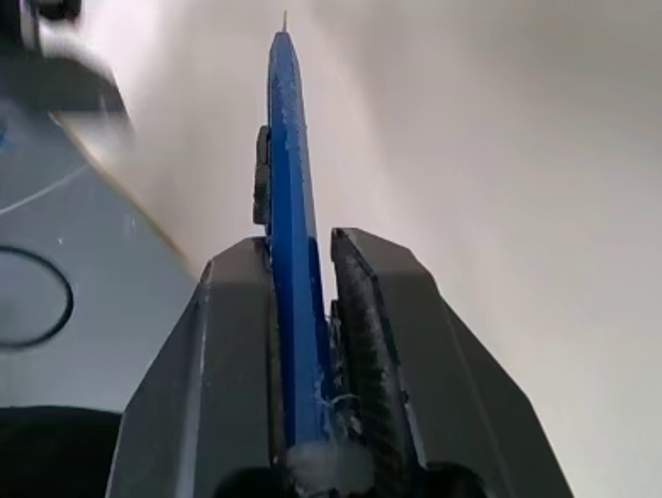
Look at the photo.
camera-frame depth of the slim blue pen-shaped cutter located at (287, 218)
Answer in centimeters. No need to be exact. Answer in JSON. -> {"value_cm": 9}
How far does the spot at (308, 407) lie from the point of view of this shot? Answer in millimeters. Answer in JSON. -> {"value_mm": 69}
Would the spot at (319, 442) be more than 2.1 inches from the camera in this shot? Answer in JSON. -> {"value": true}
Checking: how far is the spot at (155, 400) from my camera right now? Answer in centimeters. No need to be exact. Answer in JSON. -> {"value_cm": 6}
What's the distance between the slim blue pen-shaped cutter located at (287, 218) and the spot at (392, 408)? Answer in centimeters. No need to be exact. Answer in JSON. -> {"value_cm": 3}
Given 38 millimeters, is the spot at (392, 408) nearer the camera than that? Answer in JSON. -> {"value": false}
